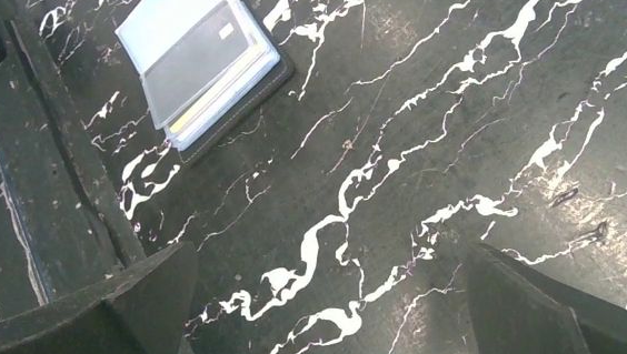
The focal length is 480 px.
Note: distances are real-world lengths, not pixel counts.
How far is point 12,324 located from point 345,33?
0.853ft

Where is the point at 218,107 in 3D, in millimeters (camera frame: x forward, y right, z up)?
(326, -63, 46)

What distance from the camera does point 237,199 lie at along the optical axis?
31.8cm

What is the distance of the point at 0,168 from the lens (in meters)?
0.451

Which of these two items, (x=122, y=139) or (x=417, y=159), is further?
(x=122, y=139)

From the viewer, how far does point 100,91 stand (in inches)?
16.06

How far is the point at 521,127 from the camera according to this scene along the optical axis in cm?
24.4

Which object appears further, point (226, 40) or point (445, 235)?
point (226, 40)

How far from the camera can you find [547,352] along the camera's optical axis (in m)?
0.089

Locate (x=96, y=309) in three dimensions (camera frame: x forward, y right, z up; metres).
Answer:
(0.092, -0.041, -0.025)

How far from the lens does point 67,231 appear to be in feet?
1.291

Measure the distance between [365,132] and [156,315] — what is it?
19.1 cm

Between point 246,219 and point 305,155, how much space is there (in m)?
0.056

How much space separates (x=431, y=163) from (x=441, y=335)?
9.1cm

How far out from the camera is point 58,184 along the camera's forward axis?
0.411 metres

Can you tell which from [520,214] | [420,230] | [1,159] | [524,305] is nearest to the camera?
[524,305]

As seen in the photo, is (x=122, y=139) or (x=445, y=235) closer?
(x=445, y=235)

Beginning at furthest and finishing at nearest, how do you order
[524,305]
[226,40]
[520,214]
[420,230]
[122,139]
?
1. [122,139]
2. [226,40]
3. [420,230]
4. [520,214]
5. [524,305]

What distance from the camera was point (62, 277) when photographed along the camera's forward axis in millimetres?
384

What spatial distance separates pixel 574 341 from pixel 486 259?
0.153ft

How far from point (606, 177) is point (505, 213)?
0.049 metres

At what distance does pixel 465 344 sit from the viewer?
0.234 metres

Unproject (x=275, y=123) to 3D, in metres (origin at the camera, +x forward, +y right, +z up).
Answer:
(0.317, -0.024, 0.034)
